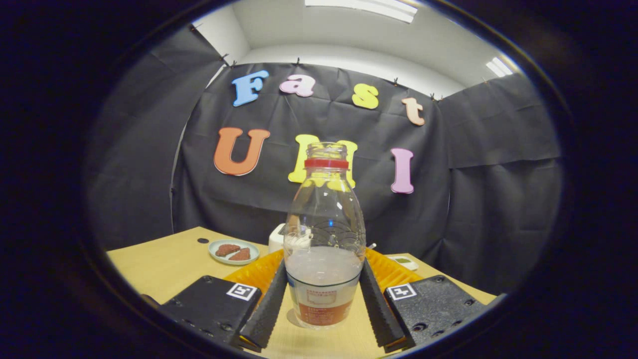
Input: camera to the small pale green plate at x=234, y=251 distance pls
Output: Its depth is about 500 millimeters.
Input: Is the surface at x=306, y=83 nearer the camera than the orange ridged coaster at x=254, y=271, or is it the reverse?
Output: Closer: the orange ridged coaster at x=254, y=271
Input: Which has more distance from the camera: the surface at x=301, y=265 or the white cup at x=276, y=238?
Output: Looks like the white cup at x=276, y=238.
